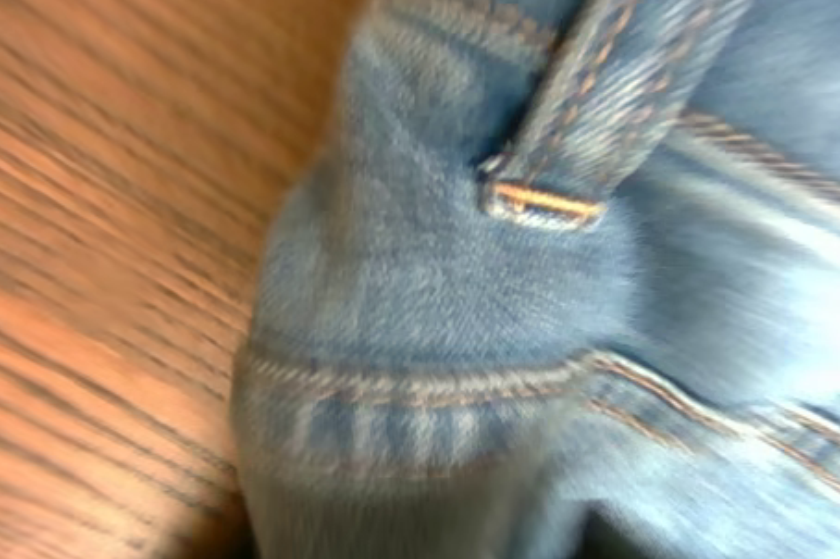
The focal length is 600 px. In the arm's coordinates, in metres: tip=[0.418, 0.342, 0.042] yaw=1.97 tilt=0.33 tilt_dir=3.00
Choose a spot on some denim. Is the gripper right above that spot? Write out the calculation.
Denim: pixel (641, 298)
Spot straight below the gripper: (390, 412)
Error right in the image: about 0.065 m
Error up in the image: about 0.027 m
Image right, in the arm's axes = (cos(yaw), sin(yaw)) = (cos(1.97), sin(1.97)) = (-0.389, 0.921)
Image up, in the arm's axes = (-sin(yaw), cos(yaw)) = (-0.921, -0.389)
Move = error right * image right + error up * image up = 0.065 * (-0.389, 0.921) + 0.027 * (-0.921, -0.389) = (-0.050, 0.049) m
Target = tip + move = (0.418, 0.342) + (-0.050, 0.049) = (0.368, 0.391) m
Length of the move = sqrt((-0.050)^2 + 0.049^2) = 0.070 m
Lined up (within 0.02 m)? 0.070 >= 0.02, so no
